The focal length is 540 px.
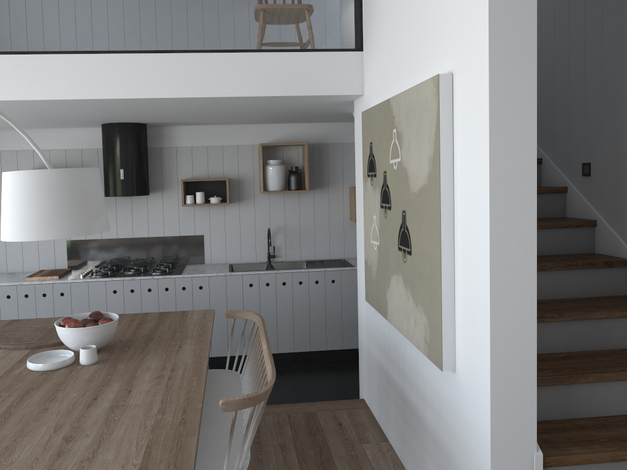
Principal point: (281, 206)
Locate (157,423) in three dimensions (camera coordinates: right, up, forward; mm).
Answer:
(-445, -783, 1944)

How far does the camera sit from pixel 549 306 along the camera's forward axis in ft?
8.77

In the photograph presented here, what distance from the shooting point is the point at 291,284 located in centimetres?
500

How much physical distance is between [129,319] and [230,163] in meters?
2.38

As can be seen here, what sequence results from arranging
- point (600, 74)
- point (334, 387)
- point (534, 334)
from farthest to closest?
point (334, 387) > point (600, 74) > point (534, 334)

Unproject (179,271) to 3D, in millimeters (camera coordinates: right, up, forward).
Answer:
(-960, -613, 5073)

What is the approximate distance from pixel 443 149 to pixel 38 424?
6.10 feet

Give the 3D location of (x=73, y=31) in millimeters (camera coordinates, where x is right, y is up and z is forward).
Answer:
(-1354, 1131, 3503)

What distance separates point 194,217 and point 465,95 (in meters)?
3.78

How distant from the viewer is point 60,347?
287cm

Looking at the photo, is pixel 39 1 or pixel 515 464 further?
pixel 39 1

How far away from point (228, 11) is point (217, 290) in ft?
8.13

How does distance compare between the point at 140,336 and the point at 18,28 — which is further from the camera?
the point at 18,28

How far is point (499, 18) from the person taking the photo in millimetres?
1868

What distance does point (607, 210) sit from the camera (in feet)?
10.0

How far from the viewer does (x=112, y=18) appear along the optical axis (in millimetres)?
3521

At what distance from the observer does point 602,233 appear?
308 centimetres

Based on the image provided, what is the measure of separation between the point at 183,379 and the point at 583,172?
2.58 metres

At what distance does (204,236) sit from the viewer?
5.47m

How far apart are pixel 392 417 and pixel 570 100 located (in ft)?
7.28

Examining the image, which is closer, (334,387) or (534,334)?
(534,334)

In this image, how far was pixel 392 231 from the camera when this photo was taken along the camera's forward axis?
288 cm

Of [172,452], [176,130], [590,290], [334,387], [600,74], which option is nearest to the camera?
[172,452]
